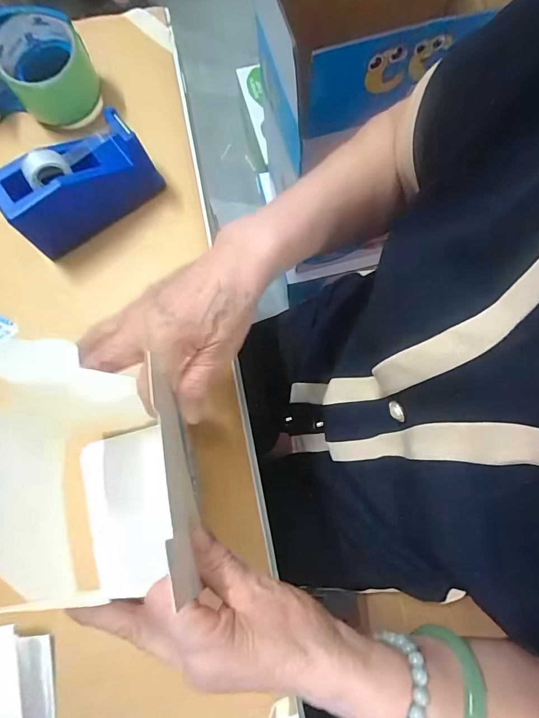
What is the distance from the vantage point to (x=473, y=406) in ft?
0.707

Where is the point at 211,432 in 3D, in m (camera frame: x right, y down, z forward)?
(-0.056, 0.074, 0.365)

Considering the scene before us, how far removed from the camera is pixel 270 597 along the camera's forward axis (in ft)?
0.682

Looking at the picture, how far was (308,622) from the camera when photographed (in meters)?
0.204

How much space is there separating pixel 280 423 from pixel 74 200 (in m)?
0.330

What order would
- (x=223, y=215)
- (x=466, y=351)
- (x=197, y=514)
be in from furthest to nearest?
(x=223, y=215)
(x=197, y=514)
(x=466, y=351)

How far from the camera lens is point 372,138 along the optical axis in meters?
0.343

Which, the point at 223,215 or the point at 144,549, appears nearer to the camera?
the point at 144,549

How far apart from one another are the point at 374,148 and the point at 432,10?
0.508 m

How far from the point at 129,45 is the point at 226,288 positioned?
442 mm

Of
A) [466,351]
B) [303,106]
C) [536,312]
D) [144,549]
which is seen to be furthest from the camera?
[303,106]

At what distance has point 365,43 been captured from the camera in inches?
16.33

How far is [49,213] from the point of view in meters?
0.393

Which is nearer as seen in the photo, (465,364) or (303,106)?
(465,364)

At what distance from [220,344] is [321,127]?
15.04 inches

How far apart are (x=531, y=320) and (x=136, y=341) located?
0.238 metres

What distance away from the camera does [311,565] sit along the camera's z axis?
17.88 inches

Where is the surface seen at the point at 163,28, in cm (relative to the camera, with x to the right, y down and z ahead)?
(-13.0, -40.6, 51.6)

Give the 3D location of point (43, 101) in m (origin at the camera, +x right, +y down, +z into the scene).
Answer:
(-0.242, -0.273, 0.446)

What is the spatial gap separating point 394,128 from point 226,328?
22.6 cm

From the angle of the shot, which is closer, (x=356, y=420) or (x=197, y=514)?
(x=197, y=514)

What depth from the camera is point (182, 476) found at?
0.869 ft

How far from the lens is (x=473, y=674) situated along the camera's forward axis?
225 millimetres
